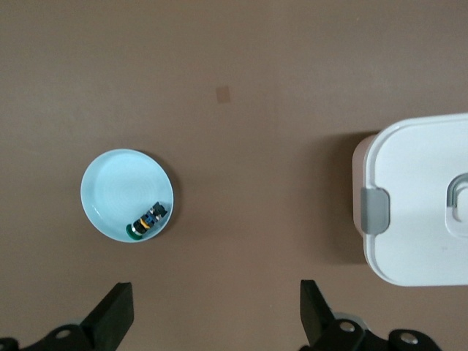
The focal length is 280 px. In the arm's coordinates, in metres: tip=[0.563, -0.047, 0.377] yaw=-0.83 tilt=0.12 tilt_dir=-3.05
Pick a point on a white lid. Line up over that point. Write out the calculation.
White lid: pixel (417, 159)
Spot straight below the gripper: (245, 174)
Error right in the image ≈ 0.232 m
Error up in the image ≈ 0.046 m
Image right, in the arm's axes = (cos(yaw), sin(yaw)) = (cos(-0.83), sin(-0.83)) = (0.675, -0.738)
Image up, in the arm's axes = (-sin(yaw), cos(yaw)) = (0.738, 0.675)
Move = error right × image right + error up × image up = 0.232 × (0.675, -0.738) + 0.046 × (0.738, 0.675) = (0.191, -0.140) m
Goal = tip + move = (0.563, -0.047) + (0.191, -0.140) = (0.754, -0.187) m
Length of the move = √(0.191² + (-0.140)²) = 0.237 m
Lined up to begin with (within 0.02 m)? 0.237 ≥ 0.02, so no
